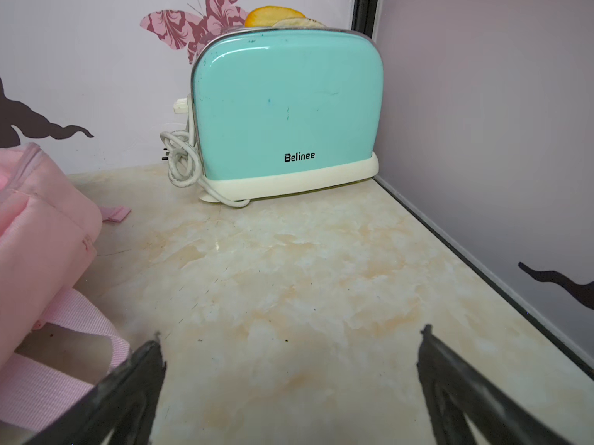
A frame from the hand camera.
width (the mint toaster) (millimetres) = 252
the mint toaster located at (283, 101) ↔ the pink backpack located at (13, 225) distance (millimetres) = 261
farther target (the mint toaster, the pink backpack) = mint toaster
